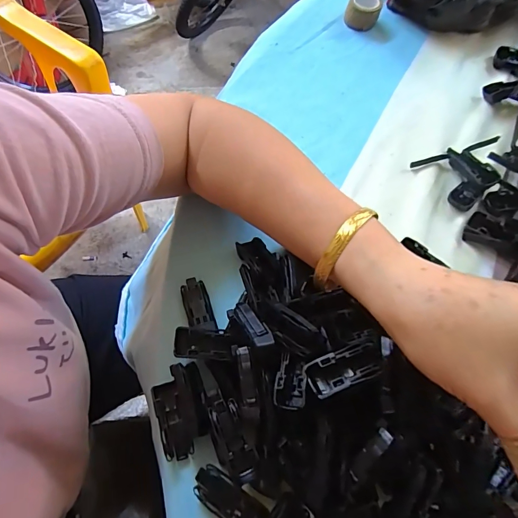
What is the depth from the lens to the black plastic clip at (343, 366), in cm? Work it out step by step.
Edge pixels: (308, 384), (380, 352)
Real size across the view ≈ 4.6 cm
Apparent size = √((380 − 308)² + (384 − 352)²) = 79 px
Focal length ≈ 370 px
Distance from the camera = focal length × real size ÷ apparent size = 370 × 4.6 ÷ 79 = 21.5 cm
